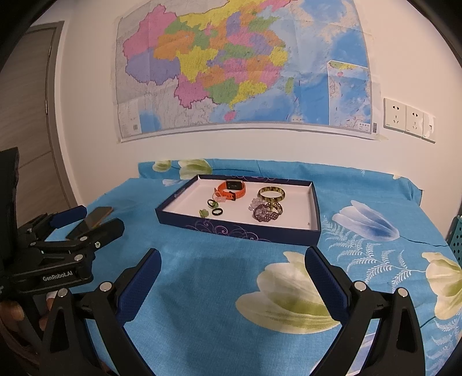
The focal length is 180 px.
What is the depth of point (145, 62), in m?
0.436
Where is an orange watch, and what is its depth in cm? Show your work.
Position in the image: (238, 186)
Endpoints: (214, 189), (245, 190)
Apparent span = √((245 − 214)² + (190 − 189)²) = 31 px
Real span ≈ 7.5 cm
Distance from the camera = focal length × real span / apparent span = 180 × 7.5 / 31 = 43.5 cm
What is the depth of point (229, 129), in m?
0.486
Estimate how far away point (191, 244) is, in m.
0.278
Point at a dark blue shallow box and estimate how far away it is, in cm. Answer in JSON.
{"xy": [307, 231], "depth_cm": 23.8}
